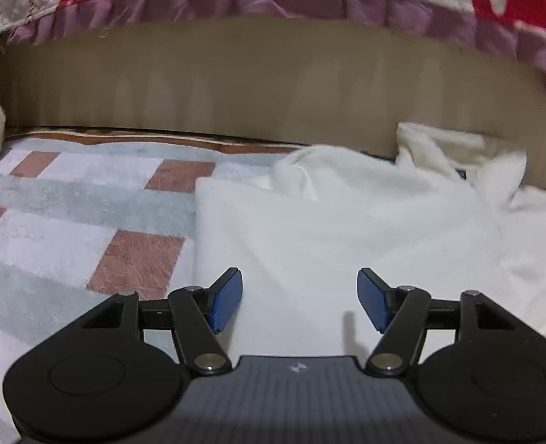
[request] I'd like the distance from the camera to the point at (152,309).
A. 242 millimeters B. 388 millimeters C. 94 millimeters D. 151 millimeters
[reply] C
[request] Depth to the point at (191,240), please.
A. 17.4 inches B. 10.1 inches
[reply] B
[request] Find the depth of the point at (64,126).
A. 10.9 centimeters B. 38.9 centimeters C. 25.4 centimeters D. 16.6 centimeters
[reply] B
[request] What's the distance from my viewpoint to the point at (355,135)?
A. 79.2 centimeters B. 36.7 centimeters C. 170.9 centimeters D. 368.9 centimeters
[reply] B
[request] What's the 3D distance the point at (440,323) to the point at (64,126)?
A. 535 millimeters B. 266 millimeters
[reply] A
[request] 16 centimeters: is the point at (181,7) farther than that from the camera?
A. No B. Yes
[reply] B
